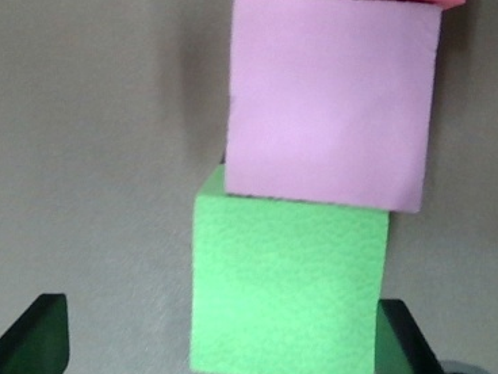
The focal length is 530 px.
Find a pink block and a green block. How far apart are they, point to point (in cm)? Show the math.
Pink block: pixel (328, 98), depth ≈ 15.7 cm
Green block: pixel (287, 292), depth ≈ 16.5 cm
Gap across the image ≈ 6.2 cm
Depth gap = 16.5 - 15.7 = 0.8 cm
Straight-line distance = √(gap across the image² + depth gap²) = √(6.2² + 0.8²) = 6.3 cm
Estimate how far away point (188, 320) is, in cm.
23.3
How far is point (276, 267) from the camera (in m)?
0.164
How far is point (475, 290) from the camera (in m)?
0.219
